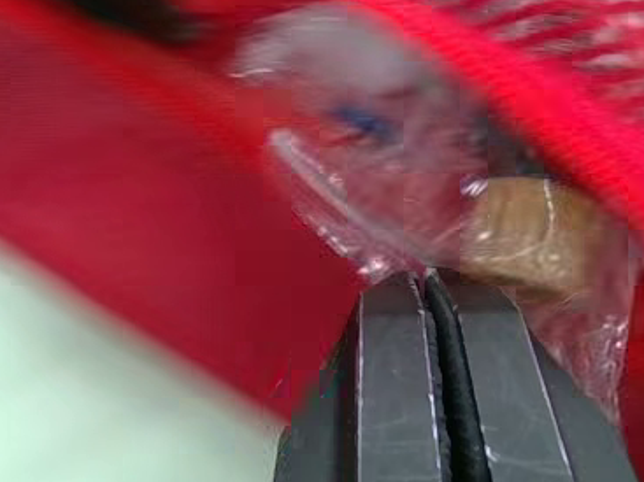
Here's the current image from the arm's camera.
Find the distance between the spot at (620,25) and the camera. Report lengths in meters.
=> 0.095m
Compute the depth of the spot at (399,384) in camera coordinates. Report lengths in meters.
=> 0.066m
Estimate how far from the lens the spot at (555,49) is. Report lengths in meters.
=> 0.098m
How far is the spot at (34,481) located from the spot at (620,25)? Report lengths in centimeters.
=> 10.6cm
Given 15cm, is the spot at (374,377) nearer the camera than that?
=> Yes
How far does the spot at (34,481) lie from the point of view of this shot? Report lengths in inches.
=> 4.0in
